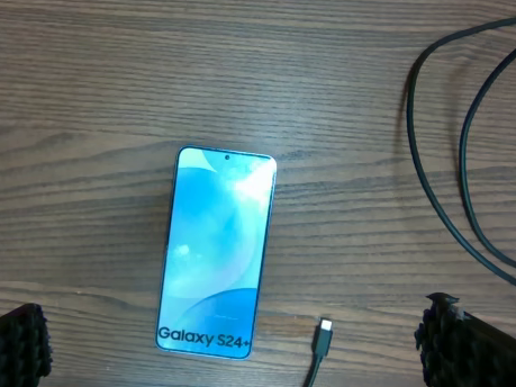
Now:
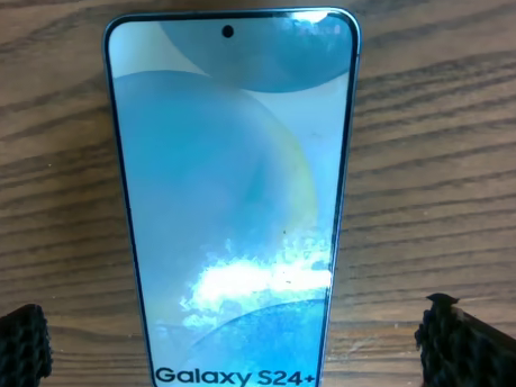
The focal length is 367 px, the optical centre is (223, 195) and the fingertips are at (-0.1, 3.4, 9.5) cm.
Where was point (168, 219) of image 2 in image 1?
[187, 234]
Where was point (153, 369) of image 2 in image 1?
[158, 328]
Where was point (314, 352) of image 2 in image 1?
[249, 325]
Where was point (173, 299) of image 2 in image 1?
[180, 281]
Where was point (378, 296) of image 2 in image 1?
[286, 296]
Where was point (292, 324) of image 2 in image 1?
[239, 303]
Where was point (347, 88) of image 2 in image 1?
[271, 187]
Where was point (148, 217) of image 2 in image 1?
[178, 235]
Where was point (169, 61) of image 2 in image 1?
[203, 165]
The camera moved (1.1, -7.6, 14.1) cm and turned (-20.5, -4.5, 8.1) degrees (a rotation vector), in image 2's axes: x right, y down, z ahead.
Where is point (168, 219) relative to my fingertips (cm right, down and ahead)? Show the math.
Match in image 1: (187, 234)
Lens distortion: small
Without the rotation = (187, 234) rotated by (20.5, 4.5, -8.1) degrees = (212, 104)
Disparity in y = 104 - 219 = -115 px
Pixels from centre = 104 - 195 = -91 px
Depth = (focal length * move down - pixels from centre * move ahead) / disparity = (367 * (-7.6) - (-91) * 14.1) / (-115) = (-2789.2 - (-1283.1)) / (-115) = -1506.1 / (-115) = 13.1 cm
Right of the camera = (x - centre x) * depth / focal length = (168 - 223) * 13.1 / 367 = -2.0 cm
Down from the camera = (y - centre y) * depth / focal length = (219 - 195) * 13.1 / 367 = 0.9 cm
From the fingertips = (right, down, depth) - fingertips = (-2.0, 0.9, 13.1) - (-0.1, 3.4, 9.5) = (-1.9, -2.5, 3.6) cm
Between the fingers? no
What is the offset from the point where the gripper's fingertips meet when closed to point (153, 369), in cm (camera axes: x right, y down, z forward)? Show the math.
Match in image 1: (158, 328)
Lens distortion: small
Without the rotation = (158, 328) rotated by (20.5, 4.5, -8.1) degrees = (200, 196)
Disparity in y = 196 - 369 = -173 px
Pixels from centre = 196 - 195 = 1 px
Depth = (focal length * move down - pixels from centre * move ahead) / disparity = (367 * (-7.6) - 1 * 14.1) / (-173) = (-2789.2 - 14.1) / (-173) = -2803.3 / (-173) = 16.2 cm
Right of the camera = (x - centre x) * depth / focal length = (153 - 223) * 16.2 / 367 = -3.1 cm
Down from the camera = (y - centre y) * depth / focal length = (369 - 195) * 16.2 / 367 = 7.7 cm
From the fingertips = (right, down, depth) - fingertips = (-3.1, 7.7, 16.2) - (-0.1, 3.4, 9.5) = (-3.0, 4.3, 6.7) cm
Between the fingers? no
